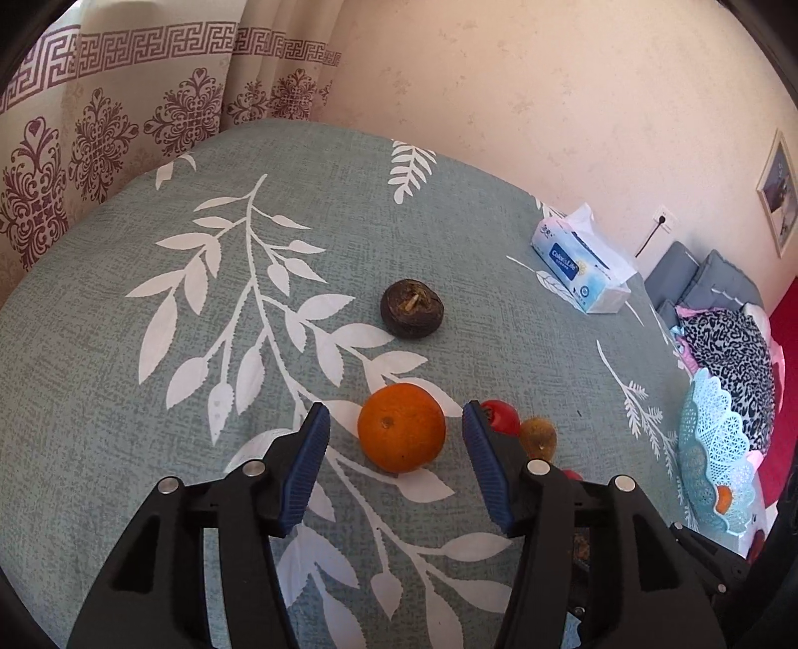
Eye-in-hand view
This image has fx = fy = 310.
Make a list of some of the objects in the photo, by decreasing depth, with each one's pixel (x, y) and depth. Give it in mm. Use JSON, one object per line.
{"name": "blue tissue box", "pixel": [574, 258], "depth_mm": 298}
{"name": "brown kiwi fruit", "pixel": [409, 309], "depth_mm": 180}
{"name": "brown kiwi fruit", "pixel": [537, 436], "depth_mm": 148}
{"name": "red tomato", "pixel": [502, 417], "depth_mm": 146}
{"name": "orange fruit", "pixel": [401, 427], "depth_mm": 117}

